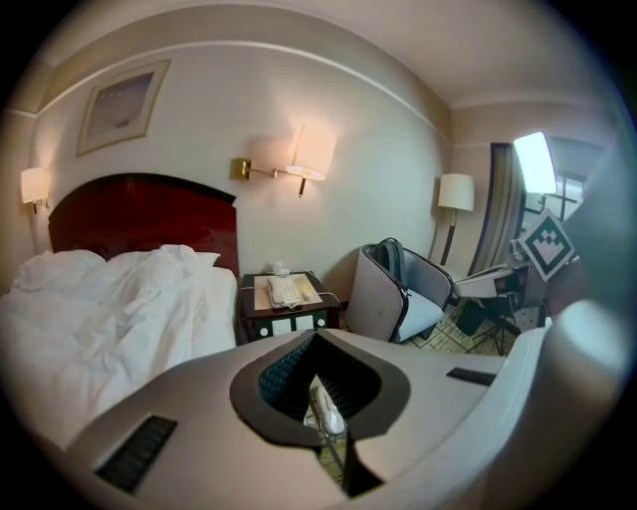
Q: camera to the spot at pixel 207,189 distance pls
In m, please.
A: 0.742
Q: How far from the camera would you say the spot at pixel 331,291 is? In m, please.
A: 1.356
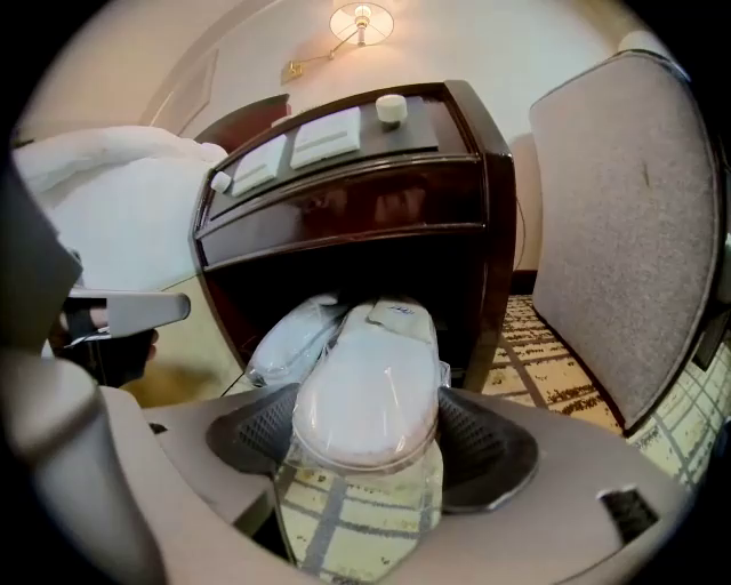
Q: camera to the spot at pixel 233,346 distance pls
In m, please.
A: 0.320
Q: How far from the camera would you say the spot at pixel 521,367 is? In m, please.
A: 0.299
